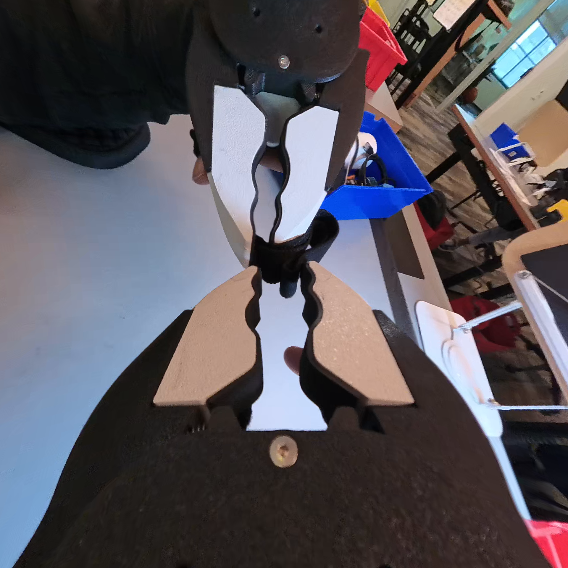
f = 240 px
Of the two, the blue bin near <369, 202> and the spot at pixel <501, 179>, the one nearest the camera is the blue bin near <369, 202>.
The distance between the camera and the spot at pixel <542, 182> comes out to 162.0 centimeters.
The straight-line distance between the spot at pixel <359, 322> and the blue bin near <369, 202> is 39.5 centimeters.
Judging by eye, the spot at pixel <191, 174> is 34.9 centimeters from the camera.
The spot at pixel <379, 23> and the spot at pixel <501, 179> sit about 116.3 centimeters from each other.
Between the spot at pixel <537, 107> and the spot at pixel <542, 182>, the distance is 357.8 centimeters.
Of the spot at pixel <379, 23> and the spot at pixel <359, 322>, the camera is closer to the spot at pixel <359, 322>.
